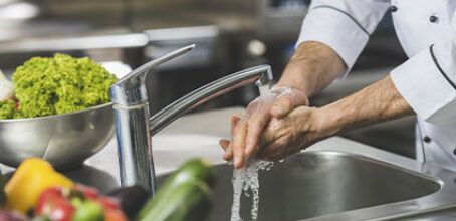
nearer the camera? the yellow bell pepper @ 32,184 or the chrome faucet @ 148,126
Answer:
The yellow bell pepper
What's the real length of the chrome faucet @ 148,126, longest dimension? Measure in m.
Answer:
0.28m
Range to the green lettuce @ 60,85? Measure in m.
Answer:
1.87m
